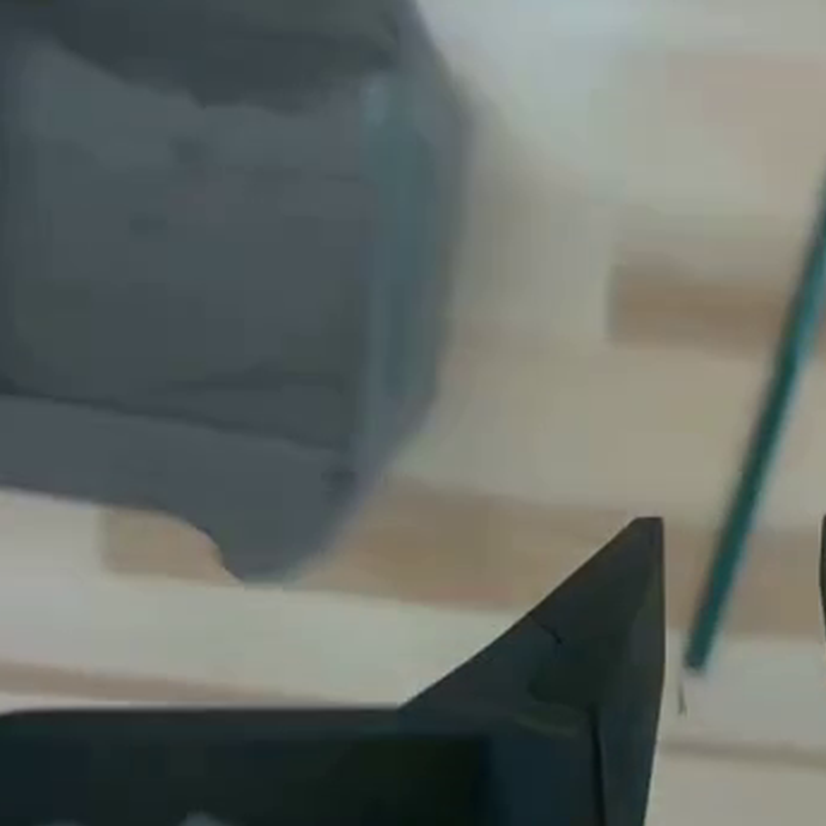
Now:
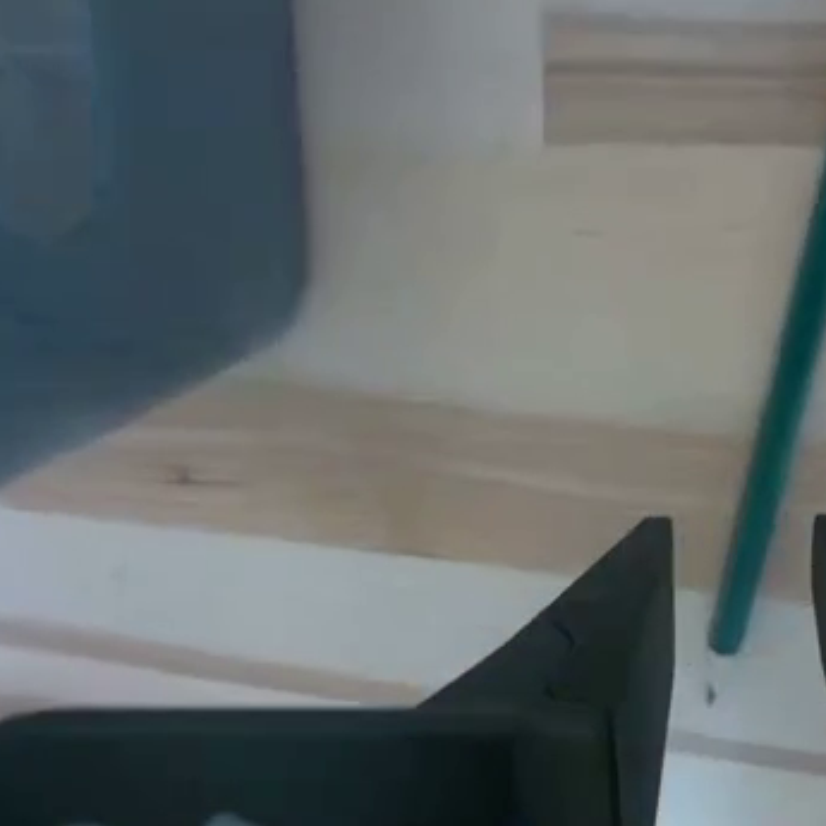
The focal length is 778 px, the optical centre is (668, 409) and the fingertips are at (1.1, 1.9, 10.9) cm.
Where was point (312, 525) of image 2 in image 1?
[411, 590]
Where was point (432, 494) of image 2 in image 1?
[501, 565]
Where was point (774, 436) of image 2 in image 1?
[736, 527]
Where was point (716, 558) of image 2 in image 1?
[690, 605]
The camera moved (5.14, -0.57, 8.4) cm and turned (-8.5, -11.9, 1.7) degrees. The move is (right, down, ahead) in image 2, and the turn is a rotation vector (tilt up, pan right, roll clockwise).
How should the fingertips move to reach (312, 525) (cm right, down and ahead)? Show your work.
In image 1: (411, 590)
Lens distortion: small
With the camera's turn undone = (411, 590) rotated by (8.5, 11.9, -1.7) degrees = (588, 471)
Shift in x = 588 - 312 = 276 px
Pixels from centre = 588 - 668 = -80 px
Depth = (focal length · move right - pixels from centre · move ahead) / shift = (778 · 5.14 - (-80) · 8.4) / 276 = (3998.92 - (-672)) / 276 = 4670.92 / 276 = 16.9 cm
Right of the camera = (x - centre x) · depth / focal length = (312 - 668) · 16.9 / 778 = -7.7 cm
Down from the camera = (y - centre y) · depth / focal length = (525 - 409) · 16.9 / 778 = 2.5 cm
Offset = (right, down, depth) - fingertips = (-7.7, 2.5, 16.9) - (1.1, 1.9, 10.9) = (-8.8, 0.6, 6.0) cm
Is that point where the fingertips would close? no
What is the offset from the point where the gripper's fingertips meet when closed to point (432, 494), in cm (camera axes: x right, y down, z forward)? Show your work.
In image 1: (501, 565)
Lens distortion: small
With the camera's turn undone = (501, 565) rotated by (8.5, 11.9, -1.7) degrees = (670, 447)
Shift in x = 670 - 432 = 238 px
Pixels from centre = 670 - 668 = 2 px
Depth = (focal length · move right - pixels from centre · move ahead) / shift = (778 · 5.14 - 2 · 8.4) / 238 = (3998.92 - 16.8) / 238 = 3982.12 / 238 = 16.7 cm
Right of the camera = (x - centre x) · depth / focal length = (432 - 668) · 16.7 / 778 = -5.1 cm
Down from the camera = (y - centre y) · depth / focal length = (494 - 409) · 16.7 / 778 = 1.8 cm
Offset = (right, down, depth) - fingertips = (-5.1, 1.8, 16.7) - (1.1, 1.9, 10.9) = (-6.2, -0.1, 5.8) cm
Is that point where the fingertips would close? no
